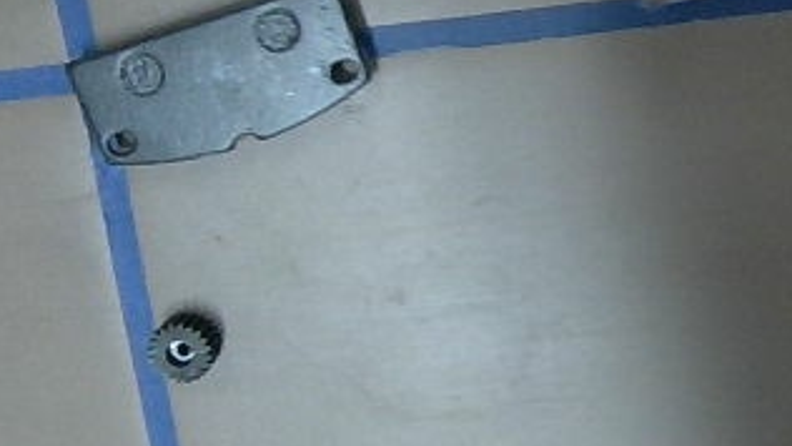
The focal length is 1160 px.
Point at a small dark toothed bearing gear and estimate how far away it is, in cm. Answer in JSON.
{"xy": [186, 347], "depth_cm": 39.1}
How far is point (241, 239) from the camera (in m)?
0.38
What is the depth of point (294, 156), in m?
0.38
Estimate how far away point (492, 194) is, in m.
0.38
